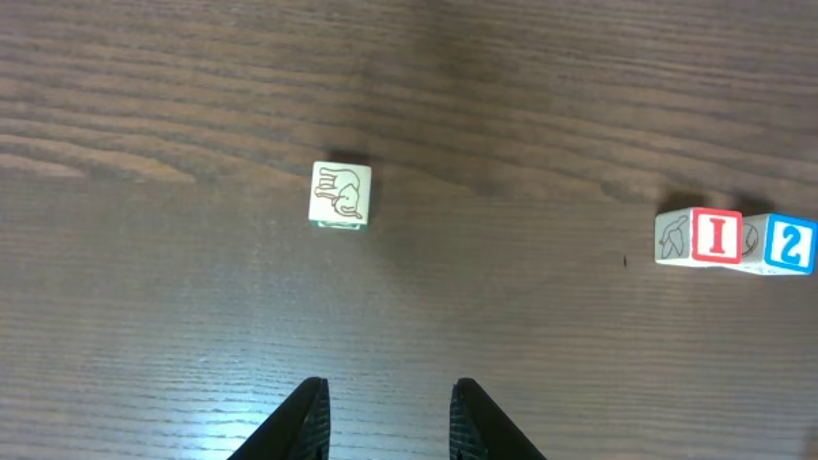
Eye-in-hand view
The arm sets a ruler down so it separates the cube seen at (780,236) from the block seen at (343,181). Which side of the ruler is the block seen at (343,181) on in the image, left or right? Left.
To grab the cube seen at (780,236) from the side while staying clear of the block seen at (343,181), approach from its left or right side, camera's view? Right.
